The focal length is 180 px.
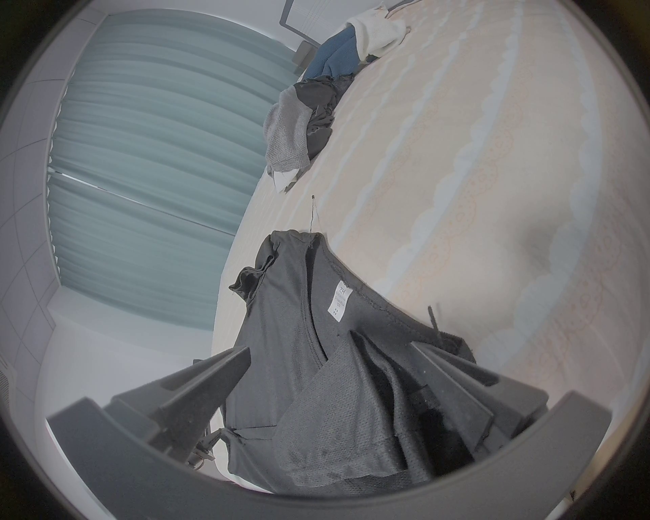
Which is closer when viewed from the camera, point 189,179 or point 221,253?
point 189,179

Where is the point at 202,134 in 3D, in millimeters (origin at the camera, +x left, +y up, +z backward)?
(960, 996, -1029)

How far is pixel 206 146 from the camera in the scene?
109.8 cm

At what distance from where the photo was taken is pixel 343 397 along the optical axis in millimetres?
109

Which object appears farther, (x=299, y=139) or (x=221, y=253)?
(x=221, y=253)

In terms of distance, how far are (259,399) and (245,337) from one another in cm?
14.2

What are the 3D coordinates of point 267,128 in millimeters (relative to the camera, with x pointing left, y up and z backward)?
(128, 301, -335)

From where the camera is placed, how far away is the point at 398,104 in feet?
0.504

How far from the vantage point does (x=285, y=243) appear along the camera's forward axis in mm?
268

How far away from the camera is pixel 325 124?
296 mm

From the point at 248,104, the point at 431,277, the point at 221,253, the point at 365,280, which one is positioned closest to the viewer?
the point at 431,277

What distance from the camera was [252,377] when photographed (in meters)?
0.259

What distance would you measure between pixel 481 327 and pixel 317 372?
0.129 m

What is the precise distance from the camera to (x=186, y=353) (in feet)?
5.818

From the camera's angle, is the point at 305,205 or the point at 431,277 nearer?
the point at 431,277

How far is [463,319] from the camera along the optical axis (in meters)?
0.072

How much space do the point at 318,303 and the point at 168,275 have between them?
2.305m

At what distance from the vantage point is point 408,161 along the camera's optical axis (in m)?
0.127

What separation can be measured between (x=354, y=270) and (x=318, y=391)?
0.357 ft

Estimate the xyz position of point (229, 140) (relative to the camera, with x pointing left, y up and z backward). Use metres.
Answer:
(0.759, 0.962, -1.143)

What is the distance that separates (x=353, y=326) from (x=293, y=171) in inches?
11.93

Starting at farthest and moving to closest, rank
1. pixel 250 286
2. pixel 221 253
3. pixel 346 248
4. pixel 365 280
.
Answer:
pixel 221 253, pixel 250 286, pixel 346 248, pixel 365 280

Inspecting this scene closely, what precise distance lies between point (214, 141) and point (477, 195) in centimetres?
167.6
